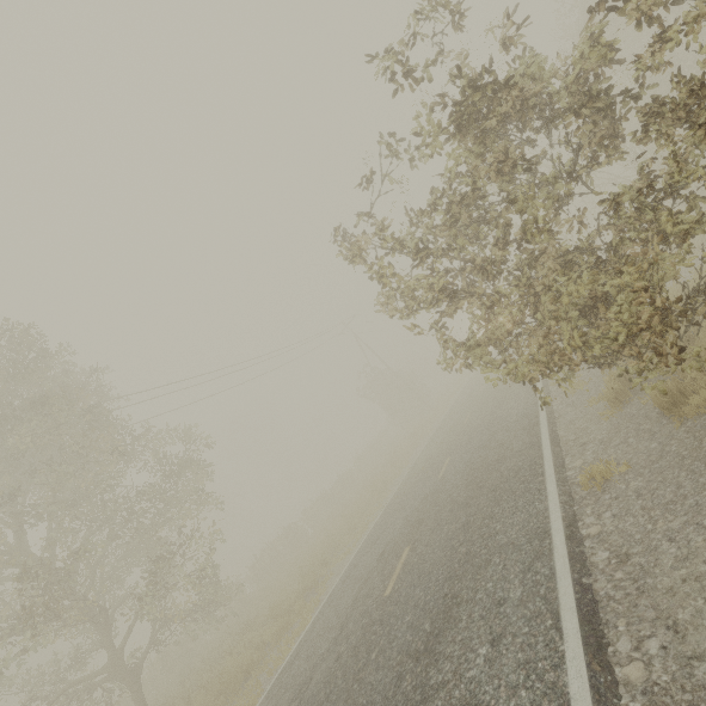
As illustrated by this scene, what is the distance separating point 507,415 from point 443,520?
514 centimetres

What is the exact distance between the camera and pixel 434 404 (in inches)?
1366

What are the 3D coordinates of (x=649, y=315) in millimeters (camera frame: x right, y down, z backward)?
(3057, -382, -3942)

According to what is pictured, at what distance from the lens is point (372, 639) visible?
6154 mm

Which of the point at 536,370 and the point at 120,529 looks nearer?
the point at 536,370

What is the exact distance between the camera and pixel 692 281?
8941mm

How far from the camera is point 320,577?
1377 cm

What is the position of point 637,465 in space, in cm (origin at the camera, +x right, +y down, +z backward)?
(399, 157, -533)

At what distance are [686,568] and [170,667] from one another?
2182 centimetres

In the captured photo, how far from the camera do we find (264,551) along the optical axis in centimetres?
2468

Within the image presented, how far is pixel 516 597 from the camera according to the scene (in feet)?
14.9

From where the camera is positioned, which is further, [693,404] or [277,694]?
[277,694]

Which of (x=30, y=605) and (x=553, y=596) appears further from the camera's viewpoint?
(x=30, y=605)

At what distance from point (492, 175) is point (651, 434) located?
178 inches

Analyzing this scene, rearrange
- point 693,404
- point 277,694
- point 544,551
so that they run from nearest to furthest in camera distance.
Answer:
point 544,551, point 693,404, point 277,694

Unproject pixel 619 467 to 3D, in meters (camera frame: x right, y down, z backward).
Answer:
(3.80, 1.63, -5.43)

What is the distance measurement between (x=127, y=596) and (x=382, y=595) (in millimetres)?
12500

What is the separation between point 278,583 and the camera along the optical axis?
1739 centimetres

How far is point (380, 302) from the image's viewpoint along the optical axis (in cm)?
712

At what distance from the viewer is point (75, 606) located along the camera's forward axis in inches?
425

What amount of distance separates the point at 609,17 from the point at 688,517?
30.1 m

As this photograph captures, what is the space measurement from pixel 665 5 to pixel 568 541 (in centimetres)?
573

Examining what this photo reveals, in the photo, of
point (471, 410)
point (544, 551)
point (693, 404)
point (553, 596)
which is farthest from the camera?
point (471, 410)
